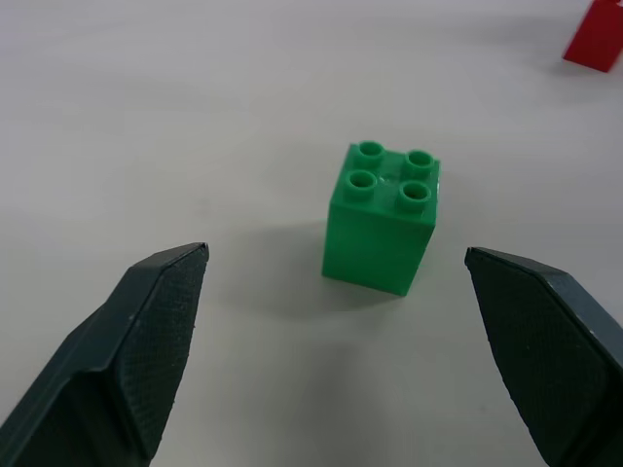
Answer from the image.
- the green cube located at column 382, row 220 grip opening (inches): 1.2
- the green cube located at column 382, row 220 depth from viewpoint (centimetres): 11.2
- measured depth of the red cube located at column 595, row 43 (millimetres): 241
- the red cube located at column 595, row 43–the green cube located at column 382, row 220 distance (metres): 0.237
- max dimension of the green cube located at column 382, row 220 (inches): 1.8
